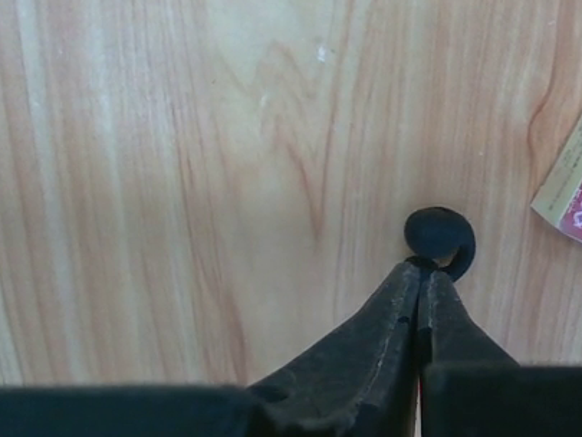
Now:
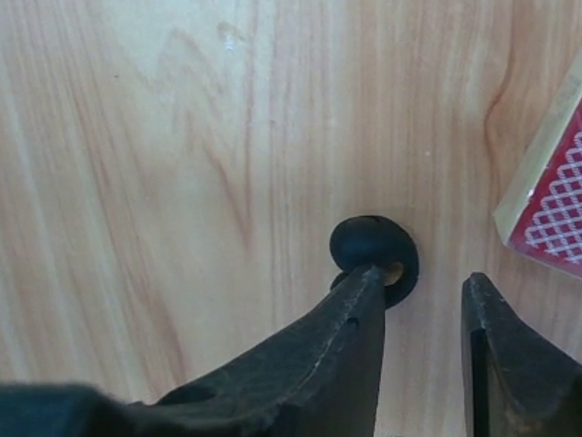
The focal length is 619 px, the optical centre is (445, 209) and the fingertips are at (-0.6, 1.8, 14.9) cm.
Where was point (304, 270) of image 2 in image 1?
[366, 258]
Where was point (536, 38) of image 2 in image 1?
[573, 59]
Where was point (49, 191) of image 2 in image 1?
[133, 189]
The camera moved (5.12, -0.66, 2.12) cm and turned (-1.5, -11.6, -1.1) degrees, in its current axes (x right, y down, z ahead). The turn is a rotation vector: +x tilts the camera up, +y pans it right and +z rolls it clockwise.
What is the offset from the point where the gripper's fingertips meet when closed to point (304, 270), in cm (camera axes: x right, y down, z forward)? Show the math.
In image 1: (366, 258)
Lens distortion: small
Corrected for the turn = (366, 258) rotated by (1.5, 11.6, 1.1) degrees = (491, 241)
Parallax in x = 491 − 304 = 187 px
Pixels from centre = 491 − 445 = 46 px
Depth = (focal length × move right − pixels from centre × move ahead) ÷ parallax = (619 × 5.12 − 46 × 2.12) ÷ 187 = (3169.28 − 97.52) ÷ 187 = 3071.76 ÷ 187 = 16.4 cm
Right of the camera = (x − centre x) × depth ÷ focal length = (304 − 445) × 16.4 ÷ 619 = -3.7 cm
Down from the camera = (y − centre y) × depth ÷ focal length = (270 − 209) × 16.4 ÷ 619 = 1.6 cm
Offset = (right, down, depth) − fingertips = (-3.7, 1.6, 16.4) − (-0.6, 1.8, 14.9) = (-3.1, -0.2, 1.5) cm
Between the fingers? maybe
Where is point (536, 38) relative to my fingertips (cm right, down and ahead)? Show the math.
In image 1: (573, 59)
Lens distortion: small
Corrected for the turn = (573, 59) rotated by (1.5, 11.6, 1.1) degrees = (716, 35)
Parallax in x = 716 − 536 = 180 px
Pixels from centre = 716 − 445 = 271 px
Depth = (focal length × move right − pixels from centre × move ahead) ÷ parallax = (619 × 5.12 − 271 × 2.12) ÷ 180 = (3169.28 − 574.52) ÷ 180 = 2594.76 ÷ 180 = 14.4 cm
Right of the camera = (x − centre x) × depth ÷ focal length = (536 − 445) × 14.4 ÷ 619 = 2.1 cm
Down from the camera = (y − centre y) × depth ÷ focal length = (38 − 209) × 14.4 ÷ 619 = -4.0 cm
Offset = (right, down, depth) − fingertips = (2.1, -4.0, 14.4) − (-0.6, 1.8, 14.9) = (2.7, -5.8, -0.5) cm
Between the fingers? no
